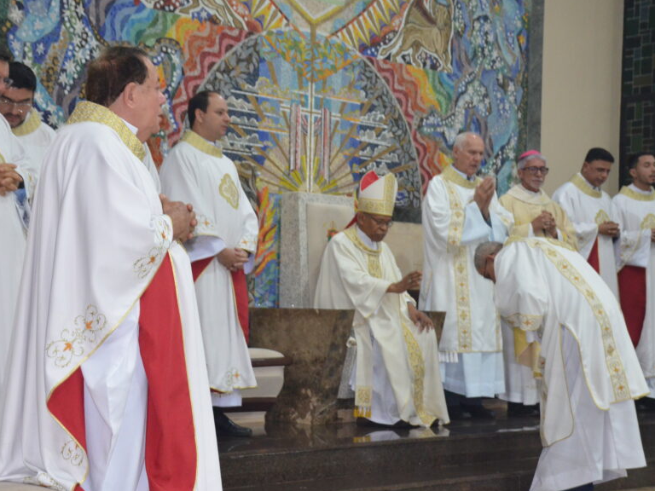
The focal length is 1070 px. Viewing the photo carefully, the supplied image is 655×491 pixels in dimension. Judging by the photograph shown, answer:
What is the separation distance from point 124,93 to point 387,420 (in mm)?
3940

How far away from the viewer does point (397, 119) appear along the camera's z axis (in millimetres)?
8493

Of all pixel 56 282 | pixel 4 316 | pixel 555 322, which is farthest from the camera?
pixel 555 322

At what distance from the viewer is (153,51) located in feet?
23.3

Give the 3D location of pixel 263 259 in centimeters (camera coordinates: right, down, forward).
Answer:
(-45, 10, 755)

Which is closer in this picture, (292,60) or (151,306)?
(151,306)

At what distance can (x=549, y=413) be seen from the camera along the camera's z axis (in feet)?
17.5

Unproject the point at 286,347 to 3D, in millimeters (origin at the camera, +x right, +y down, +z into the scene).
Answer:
(-257, 633, 6614)

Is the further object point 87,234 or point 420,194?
point 420,194

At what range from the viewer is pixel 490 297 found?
7483 millimetres

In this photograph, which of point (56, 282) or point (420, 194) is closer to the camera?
point (56, 282)

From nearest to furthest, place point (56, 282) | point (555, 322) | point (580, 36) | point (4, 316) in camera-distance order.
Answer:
point (56, 282)
point (4, 316)
point (555, 322)
point (580, 36)

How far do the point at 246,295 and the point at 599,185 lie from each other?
3829mm

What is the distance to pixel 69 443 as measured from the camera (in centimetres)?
298

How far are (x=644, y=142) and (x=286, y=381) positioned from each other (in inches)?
205

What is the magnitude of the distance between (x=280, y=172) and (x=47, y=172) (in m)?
4.61

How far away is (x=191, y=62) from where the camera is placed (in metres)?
7.30

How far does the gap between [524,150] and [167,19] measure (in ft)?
11.9

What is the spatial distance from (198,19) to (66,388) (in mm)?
4770

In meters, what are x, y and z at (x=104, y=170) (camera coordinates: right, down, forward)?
(-0.64, -0.22, 3.07)

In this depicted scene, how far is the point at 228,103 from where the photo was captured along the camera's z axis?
7.51 metres

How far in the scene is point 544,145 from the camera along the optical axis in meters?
9.78

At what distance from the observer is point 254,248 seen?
6.21 metres
